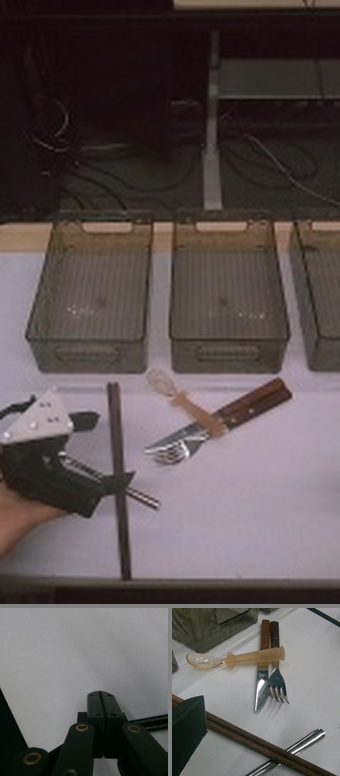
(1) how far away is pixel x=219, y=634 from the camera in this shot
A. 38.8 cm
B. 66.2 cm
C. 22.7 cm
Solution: C. 22.7 cm
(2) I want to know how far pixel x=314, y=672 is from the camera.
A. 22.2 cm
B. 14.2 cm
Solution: A. 22.2 cm
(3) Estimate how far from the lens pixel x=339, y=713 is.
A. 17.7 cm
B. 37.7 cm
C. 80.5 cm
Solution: A. 17.7 cm
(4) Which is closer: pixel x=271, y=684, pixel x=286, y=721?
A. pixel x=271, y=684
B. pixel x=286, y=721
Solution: B. pixel x=286, y=721
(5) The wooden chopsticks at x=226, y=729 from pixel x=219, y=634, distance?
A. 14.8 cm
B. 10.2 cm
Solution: A. 14.8 cm
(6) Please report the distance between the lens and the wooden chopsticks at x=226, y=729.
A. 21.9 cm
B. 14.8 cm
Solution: B. 14.8 cm
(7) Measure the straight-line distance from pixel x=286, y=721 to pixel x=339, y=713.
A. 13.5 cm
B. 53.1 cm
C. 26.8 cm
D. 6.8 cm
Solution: D. 6.8 cm
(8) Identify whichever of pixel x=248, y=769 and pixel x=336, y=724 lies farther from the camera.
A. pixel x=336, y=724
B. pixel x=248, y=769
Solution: A. pixel x=336, y=724
